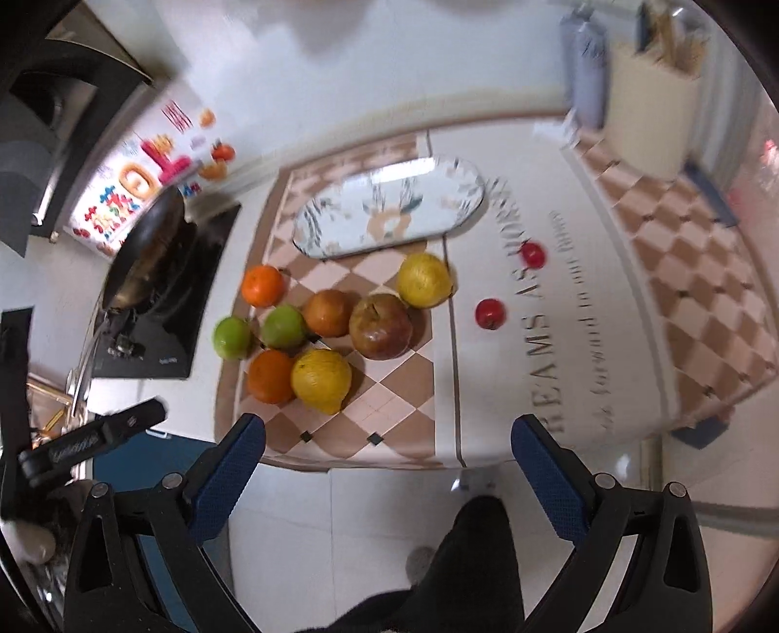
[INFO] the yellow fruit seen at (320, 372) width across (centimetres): 6
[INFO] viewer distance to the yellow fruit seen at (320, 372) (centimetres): 28
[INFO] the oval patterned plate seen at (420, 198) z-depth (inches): 15
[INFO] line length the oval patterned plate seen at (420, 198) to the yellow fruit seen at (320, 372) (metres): 0.27
